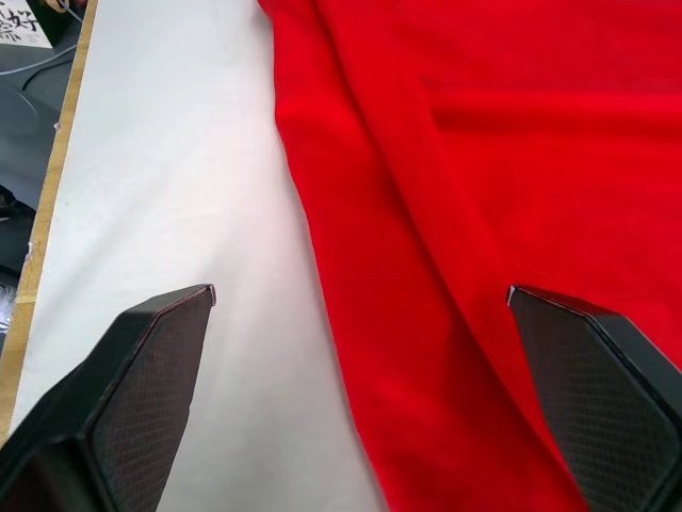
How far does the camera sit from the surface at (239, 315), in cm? about 12.4 centimetres
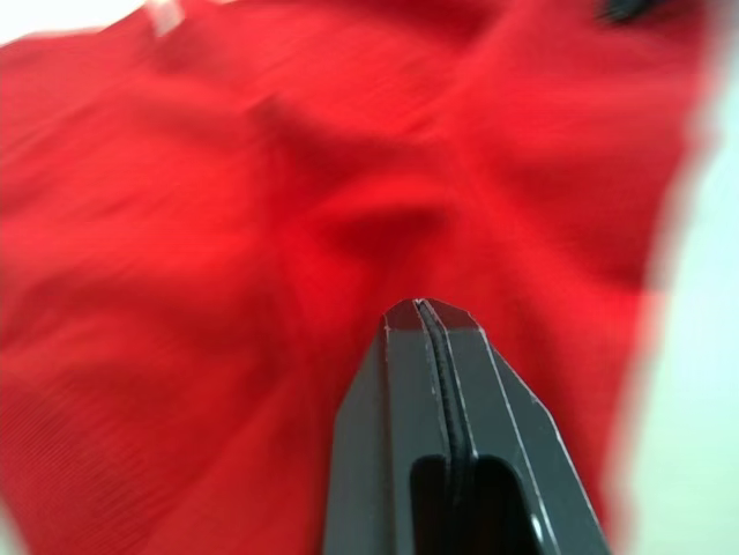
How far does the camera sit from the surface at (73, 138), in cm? about 16.3 centimetres
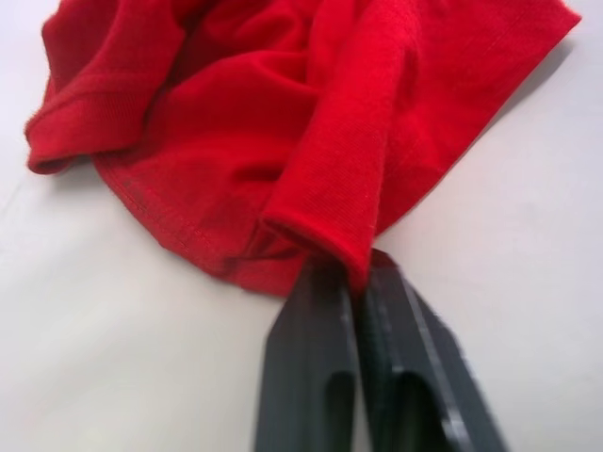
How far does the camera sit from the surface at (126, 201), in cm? about 12.6 centimetres
